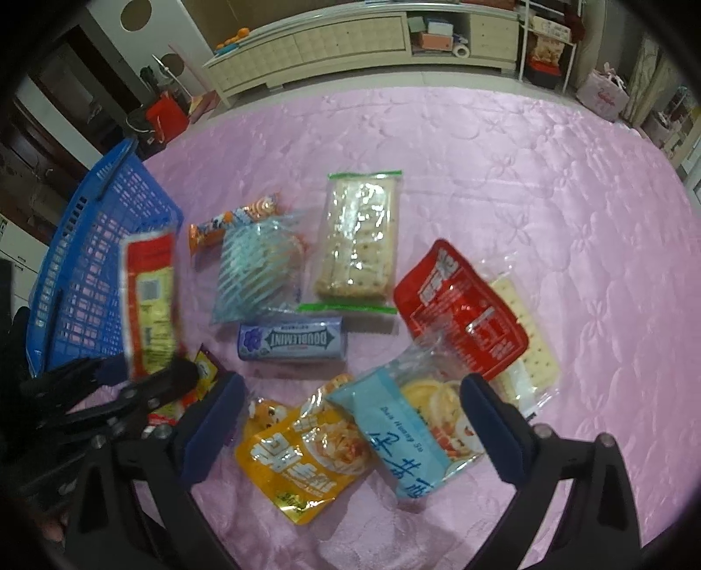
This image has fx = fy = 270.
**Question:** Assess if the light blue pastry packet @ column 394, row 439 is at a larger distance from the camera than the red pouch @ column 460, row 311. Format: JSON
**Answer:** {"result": false}

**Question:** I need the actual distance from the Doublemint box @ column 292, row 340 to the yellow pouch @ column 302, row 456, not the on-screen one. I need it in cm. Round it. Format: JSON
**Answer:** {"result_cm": 8}

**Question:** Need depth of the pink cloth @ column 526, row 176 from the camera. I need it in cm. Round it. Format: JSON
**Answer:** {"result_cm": 22}

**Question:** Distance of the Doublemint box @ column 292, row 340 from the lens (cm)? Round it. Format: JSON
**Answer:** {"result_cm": 19}

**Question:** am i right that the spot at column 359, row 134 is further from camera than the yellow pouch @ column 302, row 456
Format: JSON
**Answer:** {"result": true}

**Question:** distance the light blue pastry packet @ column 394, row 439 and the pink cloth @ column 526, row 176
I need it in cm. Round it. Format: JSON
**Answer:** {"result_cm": 27}

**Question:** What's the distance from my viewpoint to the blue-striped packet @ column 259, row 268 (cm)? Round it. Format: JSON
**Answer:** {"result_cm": 19}

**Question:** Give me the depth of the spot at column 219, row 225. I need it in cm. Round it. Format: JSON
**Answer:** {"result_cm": 24}

